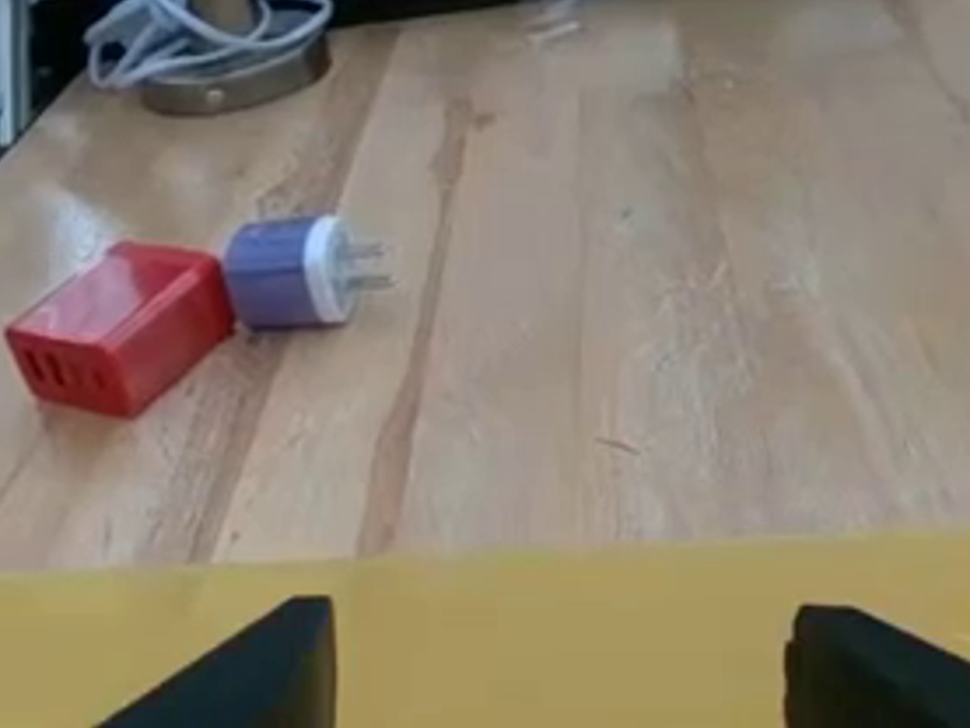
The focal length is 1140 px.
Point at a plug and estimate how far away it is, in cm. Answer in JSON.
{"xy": [295, 271], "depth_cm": 34.9}
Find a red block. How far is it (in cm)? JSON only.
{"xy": [117, 323], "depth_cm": 33.4}
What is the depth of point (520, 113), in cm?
47.7
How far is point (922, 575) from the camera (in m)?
0.167
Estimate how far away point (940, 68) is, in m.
0.446
